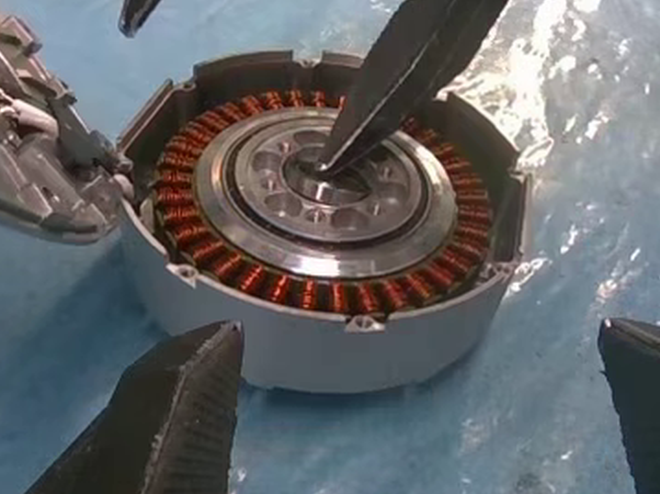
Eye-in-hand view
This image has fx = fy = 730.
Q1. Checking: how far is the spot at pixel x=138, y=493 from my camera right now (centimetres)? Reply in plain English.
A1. The spot at pixel x=138, y=493 sits 6.4 centimetres from the camera.

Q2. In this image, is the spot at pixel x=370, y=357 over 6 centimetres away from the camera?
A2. Yes.

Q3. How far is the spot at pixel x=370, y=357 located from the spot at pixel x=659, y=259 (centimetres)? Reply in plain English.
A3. The 3D distance between the spot at pixel x=370, y=357 and the spot at pixel x=659, y=259 comes to 10.7 centimetres.

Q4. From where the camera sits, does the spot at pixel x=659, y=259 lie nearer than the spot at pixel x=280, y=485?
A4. No.

